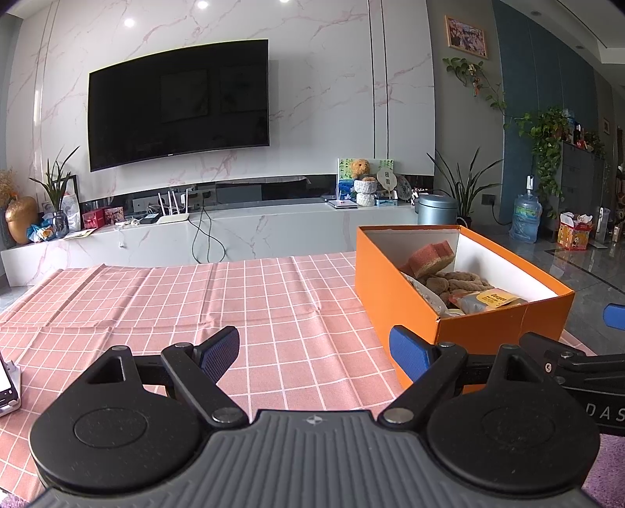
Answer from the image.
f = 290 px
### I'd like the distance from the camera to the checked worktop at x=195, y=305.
Close to 46.3 cm.

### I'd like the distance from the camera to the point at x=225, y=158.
Close to 163.9 cm.

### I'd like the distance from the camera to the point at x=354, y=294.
Close to 49.5 cm.

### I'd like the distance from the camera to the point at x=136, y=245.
Close to 146.1 cm.

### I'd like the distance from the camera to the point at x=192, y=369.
Close to 7.5 cm.

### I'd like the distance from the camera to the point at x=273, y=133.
Close to 163.9 cm.

